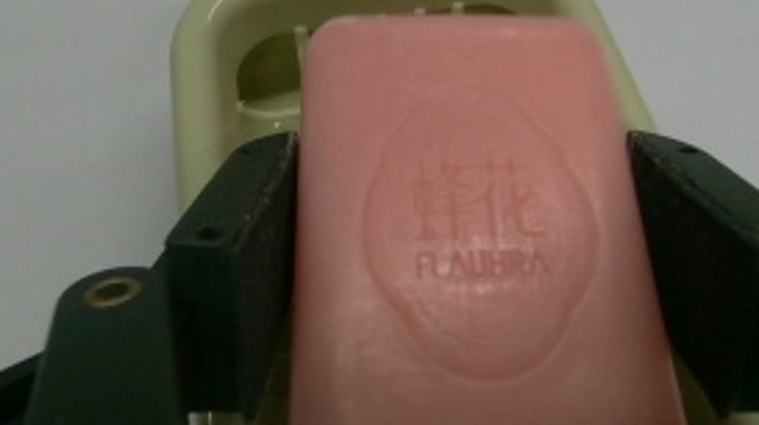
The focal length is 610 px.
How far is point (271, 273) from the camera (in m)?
0.075
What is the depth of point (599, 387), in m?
0.067
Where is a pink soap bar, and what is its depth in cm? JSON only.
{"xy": [482, 359], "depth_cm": 6.8}
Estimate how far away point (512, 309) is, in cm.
7.0
